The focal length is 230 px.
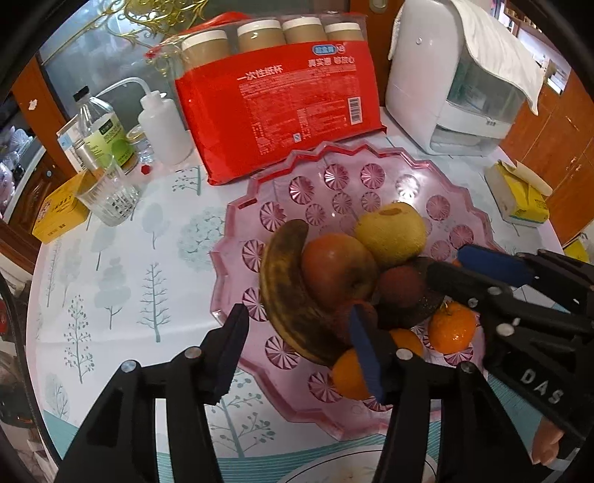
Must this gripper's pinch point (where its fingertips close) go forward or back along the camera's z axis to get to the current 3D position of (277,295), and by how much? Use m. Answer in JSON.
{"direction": "forward", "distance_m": 0.030}

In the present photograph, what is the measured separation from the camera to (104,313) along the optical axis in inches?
8.32

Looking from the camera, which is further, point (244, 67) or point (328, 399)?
point (244, 67)

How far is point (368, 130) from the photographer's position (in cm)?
31.1

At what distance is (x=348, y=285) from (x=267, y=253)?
6.6 cm

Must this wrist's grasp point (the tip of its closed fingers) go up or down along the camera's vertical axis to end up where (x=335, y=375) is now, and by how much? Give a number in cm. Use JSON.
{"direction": "down", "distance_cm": 4.8}

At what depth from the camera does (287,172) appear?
0.217 metres

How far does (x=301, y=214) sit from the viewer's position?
0.231 metres

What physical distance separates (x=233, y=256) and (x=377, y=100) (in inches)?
12.56

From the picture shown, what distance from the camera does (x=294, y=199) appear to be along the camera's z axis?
227 mm

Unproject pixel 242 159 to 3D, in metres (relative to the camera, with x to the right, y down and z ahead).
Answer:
(-0.064, -0.112, 0.256)

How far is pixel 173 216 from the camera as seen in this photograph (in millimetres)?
273

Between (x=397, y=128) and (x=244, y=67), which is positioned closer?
(x=244, y=67)

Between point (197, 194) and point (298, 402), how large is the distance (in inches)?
10.89

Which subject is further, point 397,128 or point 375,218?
point 397,128

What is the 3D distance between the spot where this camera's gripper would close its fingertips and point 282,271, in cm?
4.5

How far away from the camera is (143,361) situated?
0.189 metres

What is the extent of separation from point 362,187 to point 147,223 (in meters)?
0.287

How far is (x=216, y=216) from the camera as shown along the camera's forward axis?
0.269 meters

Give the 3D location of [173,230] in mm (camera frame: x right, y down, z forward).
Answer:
(-156, -27, 263)

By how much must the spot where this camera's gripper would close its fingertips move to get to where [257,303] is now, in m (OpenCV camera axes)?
(-0.029, 0.006, 0.043)

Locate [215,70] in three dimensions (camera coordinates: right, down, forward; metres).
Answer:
(-0.085, -0.192, 0.173)

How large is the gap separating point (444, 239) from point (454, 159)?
23.1 cm

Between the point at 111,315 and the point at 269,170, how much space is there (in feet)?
0.858

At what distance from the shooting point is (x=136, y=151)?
0.308 meters

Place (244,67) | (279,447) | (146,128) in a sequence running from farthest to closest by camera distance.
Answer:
(146,128) > (244,67) > (279,447)

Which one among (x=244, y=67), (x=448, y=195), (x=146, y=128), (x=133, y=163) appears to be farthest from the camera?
(x=133, y=163)
